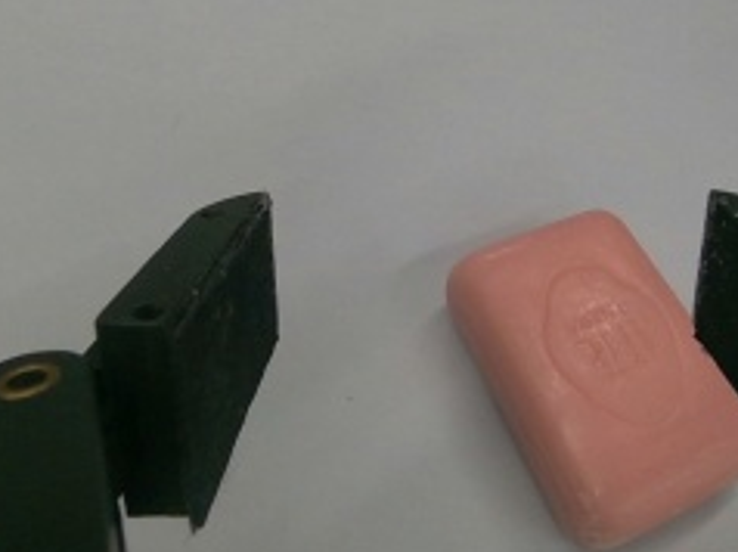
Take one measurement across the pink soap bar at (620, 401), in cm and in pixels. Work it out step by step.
Actual size ≈ 7.6 cm
Edge pixels: (531, 230), (679, 513)
Size in the image = √((679 − 531)² + (513 − 230)²) = 319 px
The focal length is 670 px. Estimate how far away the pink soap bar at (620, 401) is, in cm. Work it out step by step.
Depth = focal length × actual size ÷ size in the image = 670 × 7.6 ÷ 319 = 16.0 cm
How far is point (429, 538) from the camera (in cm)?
16.2
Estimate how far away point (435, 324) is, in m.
0.194
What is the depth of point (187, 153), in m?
0.222
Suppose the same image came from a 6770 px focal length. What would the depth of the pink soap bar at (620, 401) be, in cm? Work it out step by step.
Depth = focal length × actual size ÷ size in the image = 6770 × 7.6 ÷ 319 = 161.3 cm
